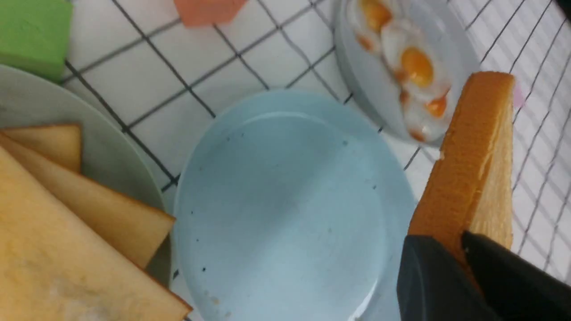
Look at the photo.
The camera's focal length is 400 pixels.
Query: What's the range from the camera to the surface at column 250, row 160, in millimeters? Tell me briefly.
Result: About 276 mm.
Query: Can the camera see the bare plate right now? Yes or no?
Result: yes
